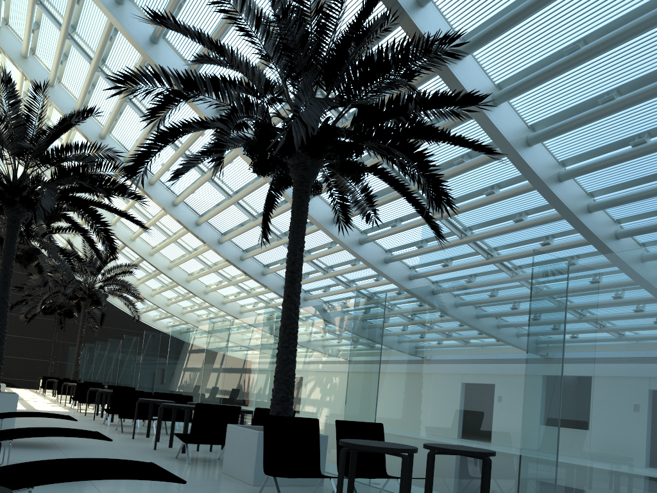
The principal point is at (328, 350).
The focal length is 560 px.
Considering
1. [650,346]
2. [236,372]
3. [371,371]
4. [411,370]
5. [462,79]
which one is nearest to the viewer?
[650,346]

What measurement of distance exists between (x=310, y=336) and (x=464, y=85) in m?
4.63

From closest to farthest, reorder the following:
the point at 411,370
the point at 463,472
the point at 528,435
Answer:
the point at 528,435
the point at 463,472
the point at 411,370

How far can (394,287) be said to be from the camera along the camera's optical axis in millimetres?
18042

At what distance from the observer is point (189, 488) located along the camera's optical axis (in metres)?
6.13

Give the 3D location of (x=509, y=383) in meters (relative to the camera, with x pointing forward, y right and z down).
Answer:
(5.78, 1.87, 0.34)

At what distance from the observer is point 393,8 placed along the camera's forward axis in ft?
26.6

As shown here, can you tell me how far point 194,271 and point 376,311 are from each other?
60.1 ft

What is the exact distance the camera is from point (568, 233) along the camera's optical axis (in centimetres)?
1187

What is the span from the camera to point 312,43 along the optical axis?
6609 millimetres

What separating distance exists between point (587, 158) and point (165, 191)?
13.3m

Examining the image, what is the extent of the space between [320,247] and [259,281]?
12.4 ft

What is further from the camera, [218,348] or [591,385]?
[218,348]

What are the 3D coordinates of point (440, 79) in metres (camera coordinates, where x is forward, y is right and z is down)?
(33.01, 6.61, -16.01)

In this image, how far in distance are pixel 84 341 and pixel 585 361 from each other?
34032 millimetres

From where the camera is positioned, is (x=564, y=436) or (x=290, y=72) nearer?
(x=564, y=436)

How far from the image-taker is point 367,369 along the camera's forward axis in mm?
7572

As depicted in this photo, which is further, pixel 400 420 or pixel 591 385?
pixel 400 420

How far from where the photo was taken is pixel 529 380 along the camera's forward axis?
5.02m

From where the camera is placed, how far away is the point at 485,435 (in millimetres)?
5962

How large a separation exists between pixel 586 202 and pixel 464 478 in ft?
21.9

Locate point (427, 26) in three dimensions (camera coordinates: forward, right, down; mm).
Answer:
(8281, 1467, -4794)

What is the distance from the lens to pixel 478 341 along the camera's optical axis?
6208 mm
